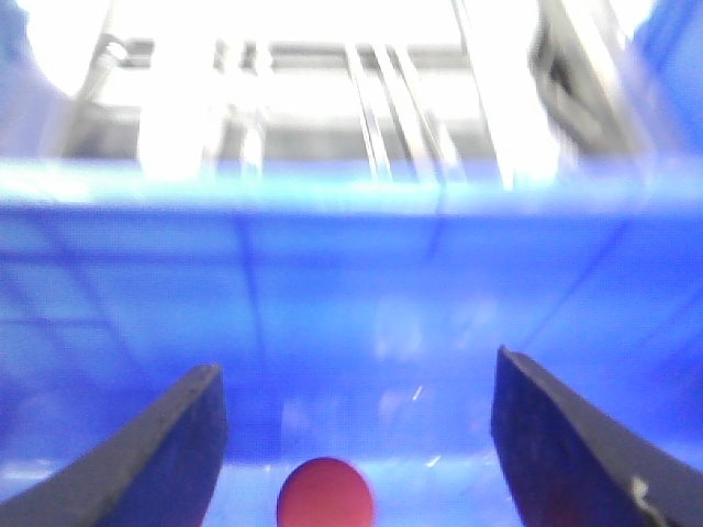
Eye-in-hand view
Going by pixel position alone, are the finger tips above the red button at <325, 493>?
yes
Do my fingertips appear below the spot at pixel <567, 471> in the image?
no
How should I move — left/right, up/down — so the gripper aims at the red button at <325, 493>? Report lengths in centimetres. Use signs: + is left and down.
[+1.3, +9.9]
